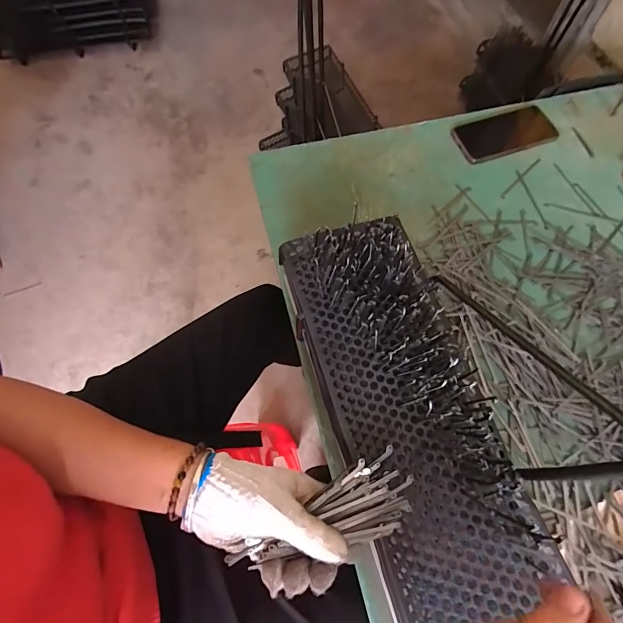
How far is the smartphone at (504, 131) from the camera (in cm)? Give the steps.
Edges: (458, 147), (550, 121)
Real size parallel to the image plane: about 15.4 cm
Size in pixels = sqrt((550 - 458)^2 + (147 - 121)^2) = 96 px
Focal length: about 380 px
Depth = focal length * real size / size in pixels = 380 * 15.4 / 96 = 61.0 cm
